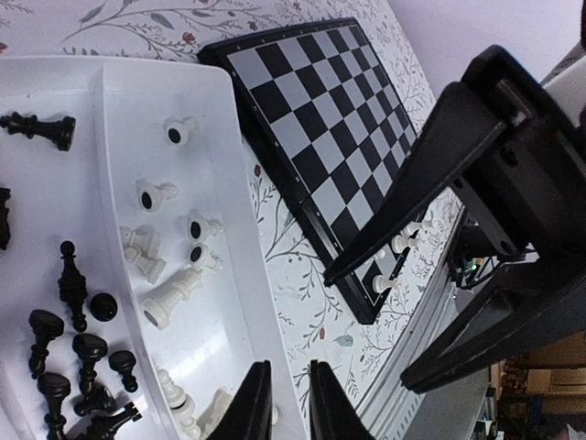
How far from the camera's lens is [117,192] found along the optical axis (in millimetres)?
162

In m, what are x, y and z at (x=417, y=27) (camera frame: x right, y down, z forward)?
(0.277, -0.410, 0.561)

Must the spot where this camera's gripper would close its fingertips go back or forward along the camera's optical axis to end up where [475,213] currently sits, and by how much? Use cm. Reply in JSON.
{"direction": "forward", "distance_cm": 3.6}

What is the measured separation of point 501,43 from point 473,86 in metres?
0.619

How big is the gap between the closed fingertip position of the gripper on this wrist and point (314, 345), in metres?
0.167

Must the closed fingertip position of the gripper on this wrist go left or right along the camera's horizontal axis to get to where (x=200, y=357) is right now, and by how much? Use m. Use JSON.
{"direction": "left", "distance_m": 0.058}

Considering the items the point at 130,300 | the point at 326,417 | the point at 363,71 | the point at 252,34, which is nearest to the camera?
the point at 326,417

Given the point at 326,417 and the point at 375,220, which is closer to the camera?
the point at 326,417

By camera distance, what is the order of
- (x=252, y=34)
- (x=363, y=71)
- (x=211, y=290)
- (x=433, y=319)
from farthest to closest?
(x=433, y=319), (x=363, y=71), (x=252, y=34), (x=211, y=290)

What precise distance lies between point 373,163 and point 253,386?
0.285 meters

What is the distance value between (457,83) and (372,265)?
230 mm

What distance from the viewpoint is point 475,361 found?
8.4 centimetres

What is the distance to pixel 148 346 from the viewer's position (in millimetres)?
159

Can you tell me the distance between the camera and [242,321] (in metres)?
0.206

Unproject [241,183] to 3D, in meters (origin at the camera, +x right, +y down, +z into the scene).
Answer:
(-0.030, -0.020, 0.191)

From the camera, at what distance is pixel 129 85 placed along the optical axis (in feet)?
0.558

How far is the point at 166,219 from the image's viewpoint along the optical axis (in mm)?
182

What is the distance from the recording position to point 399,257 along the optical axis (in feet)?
1.090

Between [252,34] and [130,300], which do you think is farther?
[252,34]

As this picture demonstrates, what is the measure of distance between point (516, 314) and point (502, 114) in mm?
69

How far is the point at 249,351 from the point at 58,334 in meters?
0.129

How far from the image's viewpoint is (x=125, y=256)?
0.517 feet

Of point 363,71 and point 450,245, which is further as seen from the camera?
point 450,245

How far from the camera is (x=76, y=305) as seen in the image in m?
0.129

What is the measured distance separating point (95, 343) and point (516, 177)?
0.200m

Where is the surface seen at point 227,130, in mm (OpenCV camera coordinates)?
(-40, -54, 193)

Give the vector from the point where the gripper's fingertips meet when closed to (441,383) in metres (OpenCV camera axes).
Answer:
(0.052, 0.007, -0.004)
